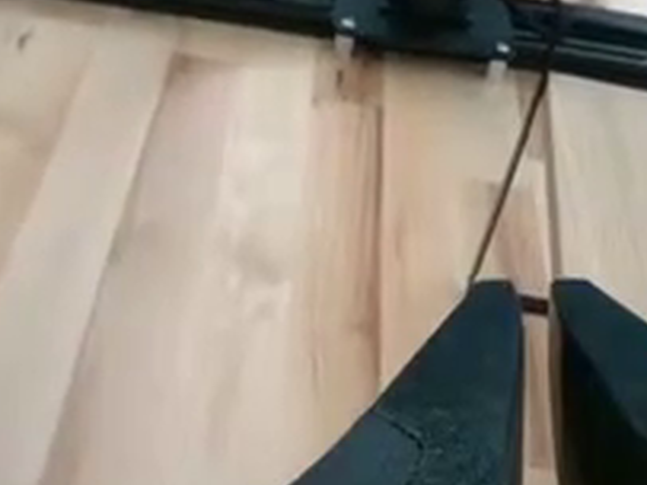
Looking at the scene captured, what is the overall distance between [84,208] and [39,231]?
27mm

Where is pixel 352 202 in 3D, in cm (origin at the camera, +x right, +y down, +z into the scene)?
(1.8, -2.4, 59.2)

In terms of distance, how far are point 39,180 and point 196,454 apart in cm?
19.1

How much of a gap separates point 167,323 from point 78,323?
0.040m

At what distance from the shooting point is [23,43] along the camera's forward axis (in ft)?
2.162

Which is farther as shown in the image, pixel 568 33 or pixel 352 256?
pixel 568 33

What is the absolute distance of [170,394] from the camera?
0.481 meters

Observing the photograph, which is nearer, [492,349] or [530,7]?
[492,349]

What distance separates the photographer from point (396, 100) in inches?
26.51

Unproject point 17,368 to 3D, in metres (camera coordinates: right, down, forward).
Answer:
(-0.132, 0.054, 0.481)

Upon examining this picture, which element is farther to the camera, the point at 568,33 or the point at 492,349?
the point at 568,33

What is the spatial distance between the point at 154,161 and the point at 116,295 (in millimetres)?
103

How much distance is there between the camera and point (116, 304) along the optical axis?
0.514 meters

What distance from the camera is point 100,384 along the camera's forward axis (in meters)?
0.480

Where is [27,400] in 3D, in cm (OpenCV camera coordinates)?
(-12.5, 6.6, 46.9)

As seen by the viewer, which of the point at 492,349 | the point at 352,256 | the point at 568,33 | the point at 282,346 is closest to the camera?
the point at 492,349

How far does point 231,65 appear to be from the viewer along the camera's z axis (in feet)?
2.211

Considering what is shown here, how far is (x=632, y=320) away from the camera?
94 millimetres

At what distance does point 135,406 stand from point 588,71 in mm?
418

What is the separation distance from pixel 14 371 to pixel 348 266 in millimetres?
172

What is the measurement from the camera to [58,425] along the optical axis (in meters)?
0.461

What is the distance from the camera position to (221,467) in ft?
1.498

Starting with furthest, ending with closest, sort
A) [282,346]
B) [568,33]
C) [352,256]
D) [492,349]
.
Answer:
[568,33] > [352,256] > [282,346] > [492,349]
